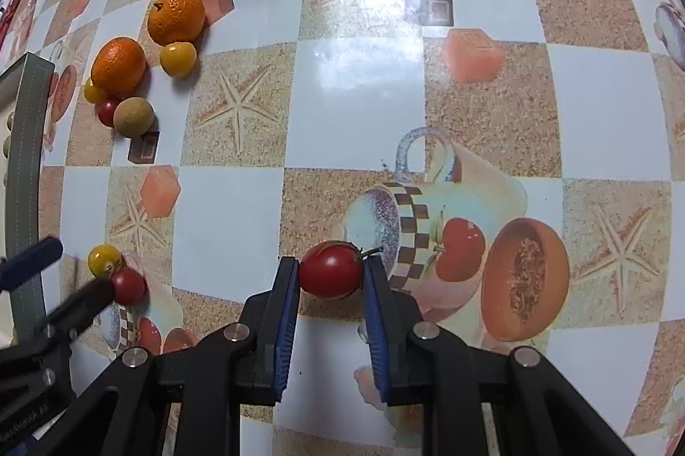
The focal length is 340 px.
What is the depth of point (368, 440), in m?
0.127
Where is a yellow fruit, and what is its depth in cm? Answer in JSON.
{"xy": [179, 56], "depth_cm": 16.3}
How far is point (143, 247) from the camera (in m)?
0.172
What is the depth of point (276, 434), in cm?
13.9
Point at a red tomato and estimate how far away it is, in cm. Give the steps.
Position in the image: (332, 265)
Edge pixels: (330, 240), (330, 298)
Size in the image = 298 - 240 = 58 px
Actual size ≈ 2.1 cm
Depth = focal length × actual size / size in the image = 340 × 2.1 / 58 = 12.3 cm
